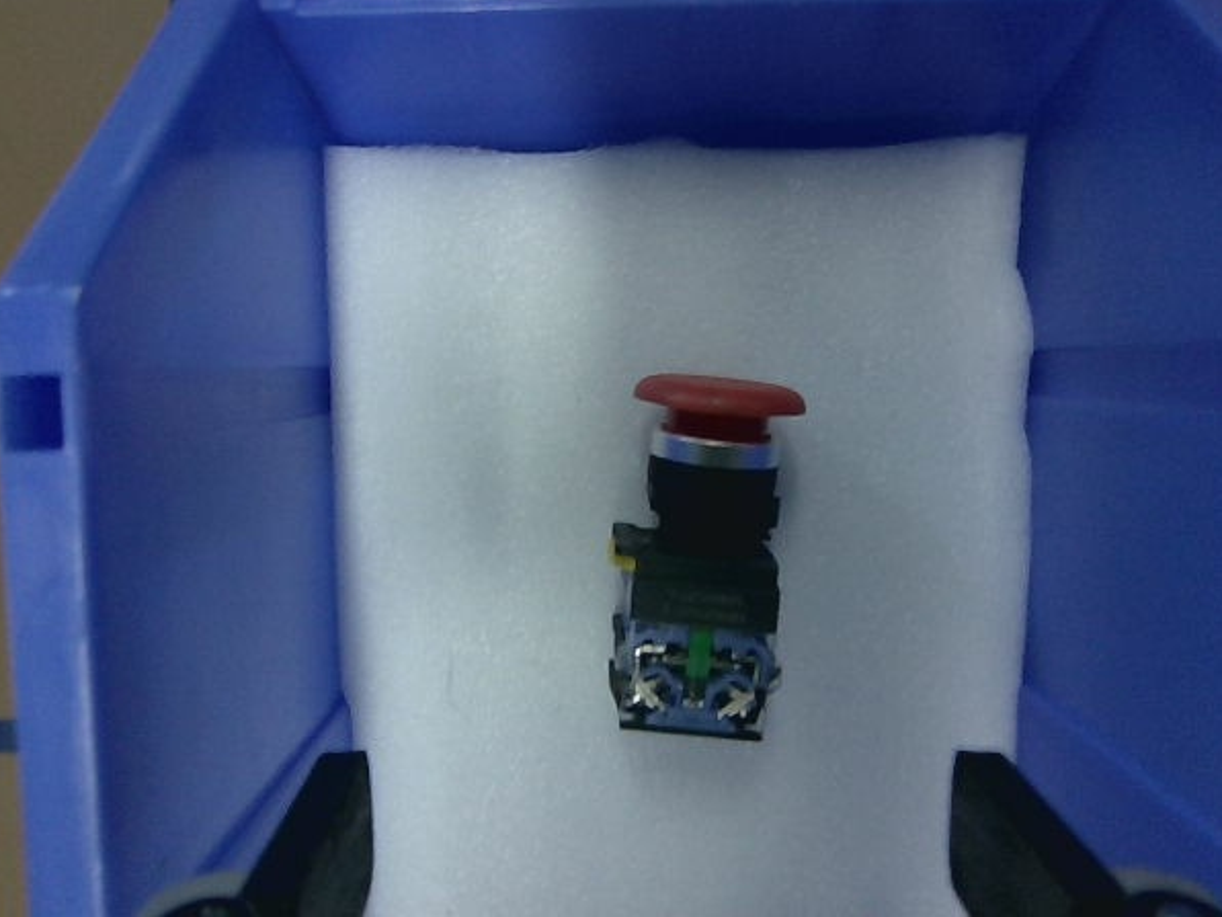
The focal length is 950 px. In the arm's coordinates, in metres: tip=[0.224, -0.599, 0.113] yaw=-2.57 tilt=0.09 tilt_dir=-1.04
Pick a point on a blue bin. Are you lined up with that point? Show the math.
Blue bin: at (165, 357)
Going straight down, the gripper lands at: (653, 683)
Offset right in the picture ≈ -0.081 m
Offset up in the picture ≈ 0.070 m
Picture right, in the arm's axes = (cos(yaw), sin(yaw)) = (cos(-2.57), sin(-2.57)) = (-0.841, -0.541)
Picture up, in the arm's axes = (-sin(yaw), cos(yaw)) = (0.541, -0.841)
Move = offset right · picture right + offset up · picture up = -0.081 · (-0.841, -0.541) + 0.070 · (0.541, -0.841) = (0.106, -0.015) m
Goal = tip + move = (0.224, -0.599) + (0.106, -0.015) = (0.330, -0.614) m
Distance to move = √(0.106² + (-0.015)²) = 0.107 m
Lined up (within 0.02 m)? 0.107 ≥ 0.02, so no
